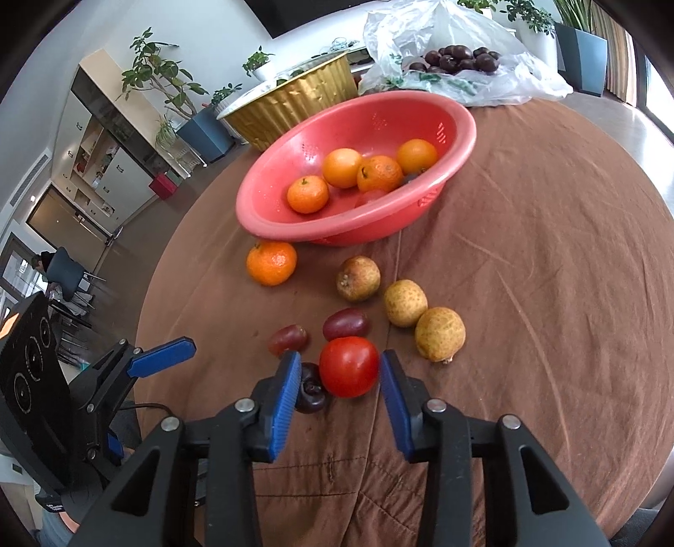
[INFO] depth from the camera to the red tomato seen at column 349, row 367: 12cm
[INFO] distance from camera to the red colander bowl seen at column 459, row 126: 13cm
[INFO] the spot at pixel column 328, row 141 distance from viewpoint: 24cm
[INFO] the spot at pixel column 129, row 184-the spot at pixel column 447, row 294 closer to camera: the spot at pixel column 447, row 294
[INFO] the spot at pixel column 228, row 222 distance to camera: 30cm
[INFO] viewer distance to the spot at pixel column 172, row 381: 21cm
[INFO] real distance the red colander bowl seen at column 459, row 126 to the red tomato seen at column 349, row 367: 16cm
